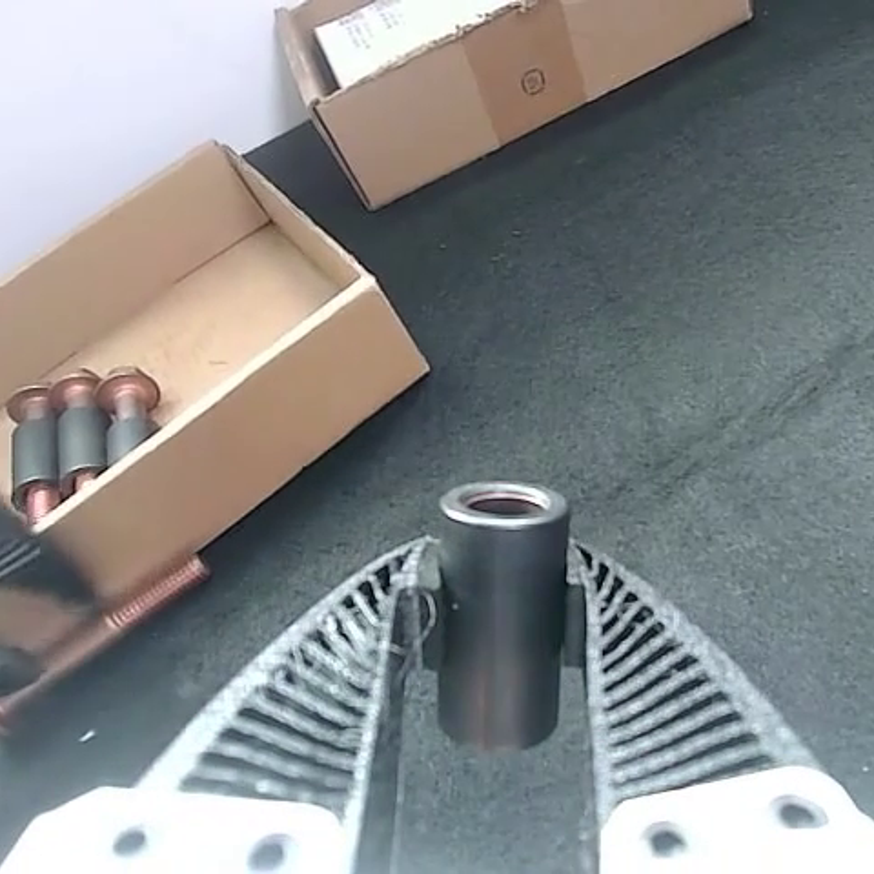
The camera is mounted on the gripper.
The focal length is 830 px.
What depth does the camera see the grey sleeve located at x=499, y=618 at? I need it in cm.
about 11.9 cm
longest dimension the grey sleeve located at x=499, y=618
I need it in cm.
about 4.0 cm
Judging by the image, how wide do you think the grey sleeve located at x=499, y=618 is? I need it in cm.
about 1.9 cm
